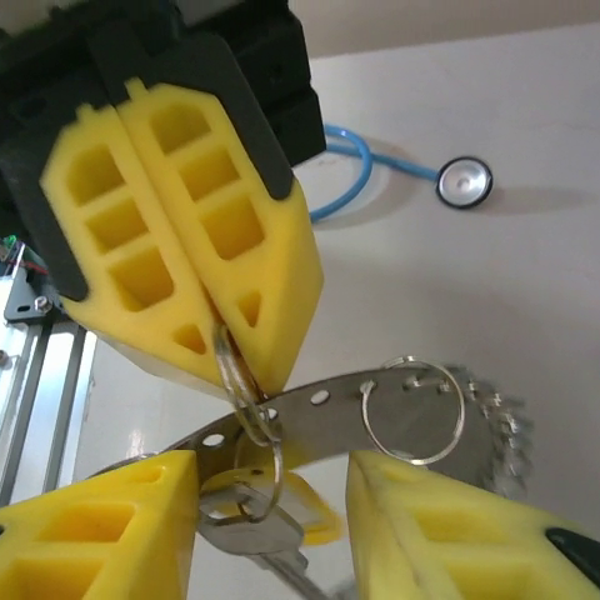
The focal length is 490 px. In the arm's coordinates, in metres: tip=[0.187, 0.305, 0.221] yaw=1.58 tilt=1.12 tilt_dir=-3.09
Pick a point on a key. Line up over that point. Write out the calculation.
Key: at (275, 515)
Spot straight below the gripper: (274, 480)
Error right in the picture ≈ 0.000 m
Error up in the picture ≈ -0.005 m
Picture right, in the arm's axes = (cos(yaw), sin(yaw)) = (cos(1.58), sin(1.58)) = (-0.009, 1.000)
Picture up, in the arm's axes = (-sin(yaw), cos(yaw)) = (-1.000, -0.009)
Move = error right × picture right + error up × picture up = 0.000 × (-0.009, 1.000) + (-0.005) × (-1.000, -0.009) = (0.005, 0.000) m
New position = tip + move = (0.187, 0.305) + (0.005, 0.000) = (0.192, 0.305) m
Length of the move = √(0.005² + 0.000²) = 0.005 m
Lined up before moving (within 0.02 m)? 0.005 < 0.02, so yes
